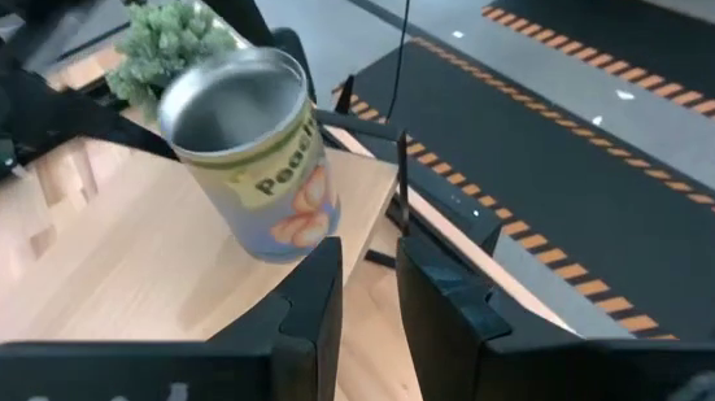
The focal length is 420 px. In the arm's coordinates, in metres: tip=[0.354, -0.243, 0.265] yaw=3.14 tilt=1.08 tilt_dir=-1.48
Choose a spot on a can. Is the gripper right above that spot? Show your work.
Can: at (262, 166)
Where the gripper would land: (400, 383)
Error right in the image ≈ -0.044 m
Error up in the image ≈ 0.060 m
Image right, in the arm's axes = (cos(yaw), sin(yaw)) = (cos(3.14), sin(3.14)) = (-1.000, 0.002)
Image up, in the arm's axes = (-sin(yaw), cos(yaw)) = (-0.002, -1.000)
Move = error right * image right + error up * image up = -0.044 * (-1.000, 0.002) + 0.060 * (-0.002, -1.000) = (0.044, -0.060) m
New position = tip + move = (0.354, -0.243) + (0.044, -0.060) = (0.398, -0.303) m
Length of the move = sqrt(0.044^2 + (-0.060)^2) = 0.074 m
Lined up (within 0.02 m)? 0.074 >= 0.02, so no
